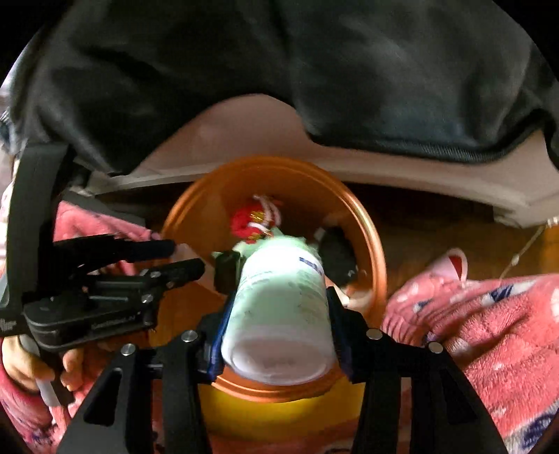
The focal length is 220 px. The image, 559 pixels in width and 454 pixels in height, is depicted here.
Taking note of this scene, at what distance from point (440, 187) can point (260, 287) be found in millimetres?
314

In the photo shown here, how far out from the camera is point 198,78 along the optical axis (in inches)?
4.52

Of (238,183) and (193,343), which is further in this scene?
(238,183)

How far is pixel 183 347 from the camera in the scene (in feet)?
0.218

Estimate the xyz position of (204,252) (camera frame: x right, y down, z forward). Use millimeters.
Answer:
(-104, 13, 281)

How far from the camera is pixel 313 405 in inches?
9.02

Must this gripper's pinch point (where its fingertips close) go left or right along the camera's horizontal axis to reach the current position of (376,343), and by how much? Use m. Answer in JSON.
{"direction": "right", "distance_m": 0.034}

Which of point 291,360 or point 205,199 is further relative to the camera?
point 205,199

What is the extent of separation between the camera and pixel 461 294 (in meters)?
0.147

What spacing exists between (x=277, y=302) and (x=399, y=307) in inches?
10.18

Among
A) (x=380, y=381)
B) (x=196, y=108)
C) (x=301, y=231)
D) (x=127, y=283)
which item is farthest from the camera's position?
(x=301, y=231)

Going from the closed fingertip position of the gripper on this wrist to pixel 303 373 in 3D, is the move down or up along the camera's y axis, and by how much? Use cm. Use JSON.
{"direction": "down", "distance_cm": 2.2}

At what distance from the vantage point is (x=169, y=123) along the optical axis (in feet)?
0.498

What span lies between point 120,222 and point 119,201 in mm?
512

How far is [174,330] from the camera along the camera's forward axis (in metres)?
0.212

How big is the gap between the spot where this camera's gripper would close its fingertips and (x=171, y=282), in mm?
77

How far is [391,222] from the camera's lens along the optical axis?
1.240 feet

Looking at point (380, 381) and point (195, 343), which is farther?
point (195, 343)

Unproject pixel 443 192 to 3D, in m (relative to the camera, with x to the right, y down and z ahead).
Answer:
(0.256, -0.080, 0.261)

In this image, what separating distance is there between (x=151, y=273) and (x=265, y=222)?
6.30 inches

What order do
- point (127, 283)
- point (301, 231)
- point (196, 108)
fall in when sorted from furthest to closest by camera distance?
point (301, 231) > point (196, 108) > point (127, 283)

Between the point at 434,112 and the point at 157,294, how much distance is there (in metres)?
0.175

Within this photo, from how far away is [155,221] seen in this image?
0.566 m

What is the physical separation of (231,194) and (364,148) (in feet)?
0.579

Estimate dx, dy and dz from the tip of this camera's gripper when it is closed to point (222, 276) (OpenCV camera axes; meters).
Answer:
(-0.072, 0.004, 0.120)

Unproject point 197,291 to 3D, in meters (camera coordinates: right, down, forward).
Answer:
(-0.110, 0.065, 0.263)

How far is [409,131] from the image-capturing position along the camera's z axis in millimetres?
81
